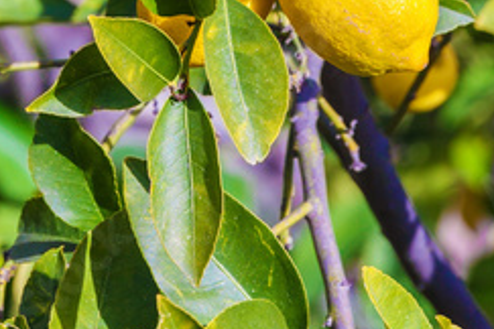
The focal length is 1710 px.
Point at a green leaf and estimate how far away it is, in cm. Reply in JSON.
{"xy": [186, 183], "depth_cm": 67.0}
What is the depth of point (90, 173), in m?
0.751
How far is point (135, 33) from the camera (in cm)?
67.0
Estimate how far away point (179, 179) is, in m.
0.671
